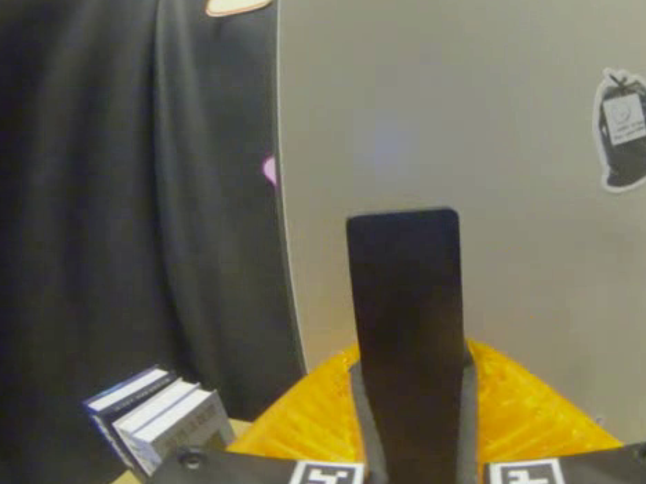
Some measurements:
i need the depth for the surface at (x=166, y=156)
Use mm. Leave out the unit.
675
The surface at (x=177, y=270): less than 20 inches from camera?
no
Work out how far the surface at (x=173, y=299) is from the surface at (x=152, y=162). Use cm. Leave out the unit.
24.5
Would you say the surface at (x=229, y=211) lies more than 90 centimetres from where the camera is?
no
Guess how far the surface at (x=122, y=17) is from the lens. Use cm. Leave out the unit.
60.9
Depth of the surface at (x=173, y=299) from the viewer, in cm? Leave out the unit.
69.3
